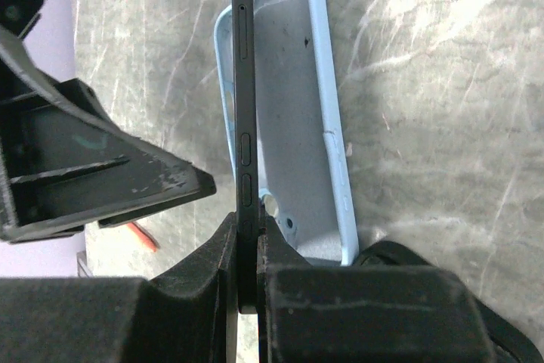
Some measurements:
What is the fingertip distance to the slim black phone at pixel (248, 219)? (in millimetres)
32 mm
